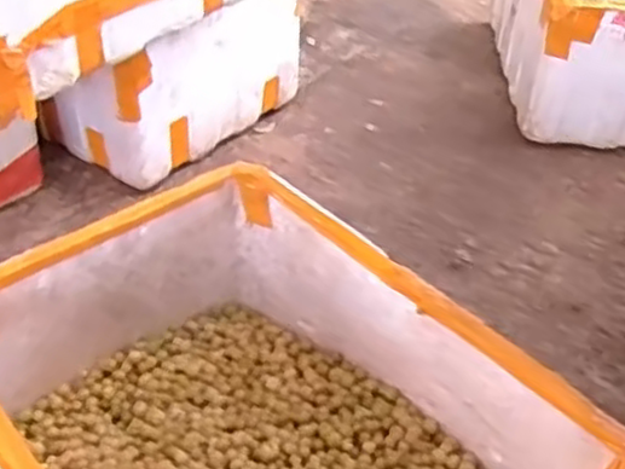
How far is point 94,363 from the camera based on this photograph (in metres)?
0.961

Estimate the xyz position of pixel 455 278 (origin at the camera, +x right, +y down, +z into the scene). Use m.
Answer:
(0.221, 0.067, 1.301)

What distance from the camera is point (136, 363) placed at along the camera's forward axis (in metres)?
0.986

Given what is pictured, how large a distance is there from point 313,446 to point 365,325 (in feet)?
0.482

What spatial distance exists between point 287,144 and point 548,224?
477 millimetres

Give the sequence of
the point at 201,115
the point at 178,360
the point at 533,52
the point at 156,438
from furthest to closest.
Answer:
the point at 533,52 > the point at 201,115 > the point at 178,360 > the point at 156,438

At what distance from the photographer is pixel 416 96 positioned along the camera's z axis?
1.671 meters

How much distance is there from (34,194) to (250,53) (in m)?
0.437

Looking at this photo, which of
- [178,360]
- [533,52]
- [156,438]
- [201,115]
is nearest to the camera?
[156,438]

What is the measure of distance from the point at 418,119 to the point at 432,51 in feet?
0.827

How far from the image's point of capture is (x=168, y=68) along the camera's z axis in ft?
4.167

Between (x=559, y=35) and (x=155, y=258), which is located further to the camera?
(x=559, y=35)

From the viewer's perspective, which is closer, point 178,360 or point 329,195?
point 178,360

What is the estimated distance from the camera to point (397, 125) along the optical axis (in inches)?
62.78

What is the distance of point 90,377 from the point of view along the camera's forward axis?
3.147ft

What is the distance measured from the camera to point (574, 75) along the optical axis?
145.6cm

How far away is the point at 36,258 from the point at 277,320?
334 mm

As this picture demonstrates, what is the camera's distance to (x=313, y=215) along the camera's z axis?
90.2 centimetres

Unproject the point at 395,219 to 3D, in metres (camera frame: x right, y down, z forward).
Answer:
(0.137, -0.026, 1.369)

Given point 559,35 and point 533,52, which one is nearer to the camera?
point 559,35

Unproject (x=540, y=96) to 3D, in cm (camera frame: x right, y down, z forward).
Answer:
(41.0, -25.0, 148.3)

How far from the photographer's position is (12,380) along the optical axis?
2.921 ft

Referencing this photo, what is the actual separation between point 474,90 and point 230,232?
2.774ft
